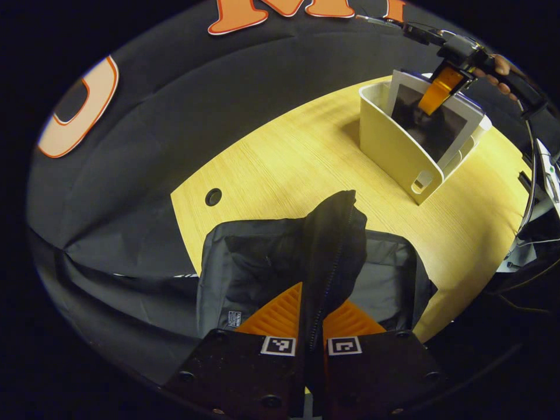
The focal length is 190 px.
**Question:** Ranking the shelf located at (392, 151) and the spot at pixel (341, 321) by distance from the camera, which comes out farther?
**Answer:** The shelf located at (392, 151)

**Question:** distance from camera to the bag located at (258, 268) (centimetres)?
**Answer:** 34 cm

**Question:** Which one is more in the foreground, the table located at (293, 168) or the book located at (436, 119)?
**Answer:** The book

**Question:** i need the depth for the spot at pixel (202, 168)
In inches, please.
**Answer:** 22 in

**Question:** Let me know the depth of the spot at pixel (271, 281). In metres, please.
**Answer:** 0.33 m

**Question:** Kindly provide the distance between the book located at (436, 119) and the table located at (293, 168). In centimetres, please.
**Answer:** 34 cm

